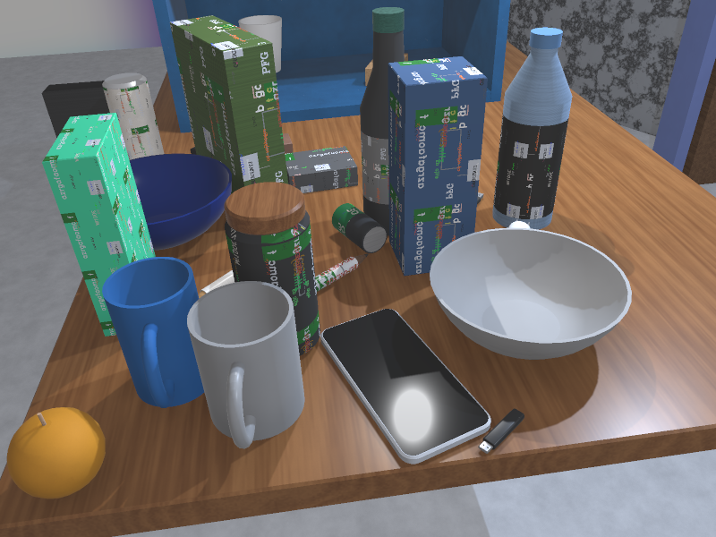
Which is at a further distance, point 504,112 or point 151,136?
point 151,136

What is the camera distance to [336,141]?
0.901 metres

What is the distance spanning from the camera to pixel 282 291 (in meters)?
0.444

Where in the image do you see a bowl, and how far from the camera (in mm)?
(529,292), 573 mm

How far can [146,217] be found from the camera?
2.372ft

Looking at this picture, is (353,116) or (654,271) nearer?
(654,271)

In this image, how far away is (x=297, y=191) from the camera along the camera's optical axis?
18.42 inches

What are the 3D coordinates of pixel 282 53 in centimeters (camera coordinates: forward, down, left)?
(119.0, -42.3, 14.9)

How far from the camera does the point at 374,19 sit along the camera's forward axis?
0.568 m

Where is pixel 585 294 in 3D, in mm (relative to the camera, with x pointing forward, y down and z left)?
(543, 23, -204)

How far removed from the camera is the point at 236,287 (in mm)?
455

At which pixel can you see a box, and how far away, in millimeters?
(433, 156), 542 millimeters

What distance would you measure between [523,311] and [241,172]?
338 mm

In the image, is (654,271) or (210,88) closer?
(654,271)

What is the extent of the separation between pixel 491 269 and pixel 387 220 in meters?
0.139

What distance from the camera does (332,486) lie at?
1.383ft

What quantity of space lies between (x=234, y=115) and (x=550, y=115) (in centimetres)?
32.2

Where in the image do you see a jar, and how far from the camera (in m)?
[276, 248], 0.447 m

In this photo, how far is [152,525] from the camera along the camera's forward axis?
41.9cm

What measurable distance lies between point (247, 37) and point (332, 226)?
0.731ft
